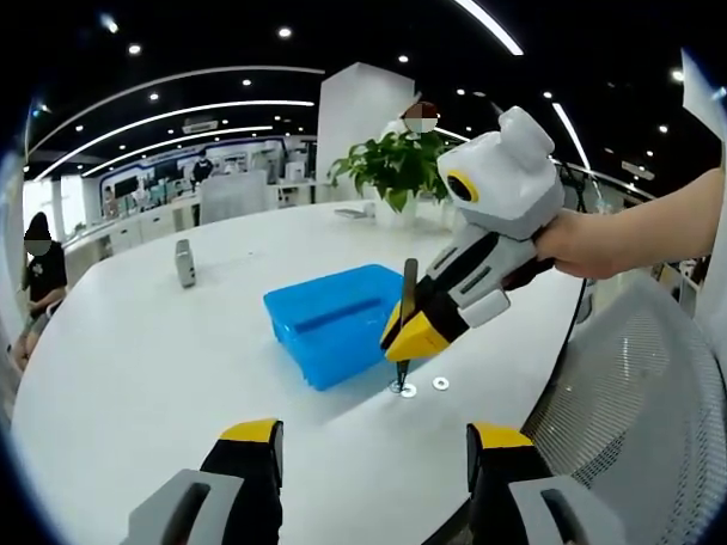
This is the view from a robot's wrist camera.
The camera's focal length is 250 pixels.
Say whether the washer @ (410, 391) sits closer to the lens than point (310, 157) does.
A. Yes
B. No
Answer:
A.
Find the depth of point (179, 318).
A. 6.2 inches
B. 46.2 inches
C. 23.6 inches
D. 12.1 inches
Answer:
D.
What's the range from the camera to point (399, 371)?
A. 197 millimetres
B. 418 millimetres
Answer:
A.
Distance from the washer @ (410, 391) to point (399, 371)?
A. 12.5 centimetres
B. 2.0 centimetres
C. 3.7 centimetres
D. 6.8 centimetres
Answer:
C.
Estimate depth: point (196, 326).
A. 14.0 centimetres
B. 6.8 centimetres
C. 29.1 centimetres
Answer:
C.
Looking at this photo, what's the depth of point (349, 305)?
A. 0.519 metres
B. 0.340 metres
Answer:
B.
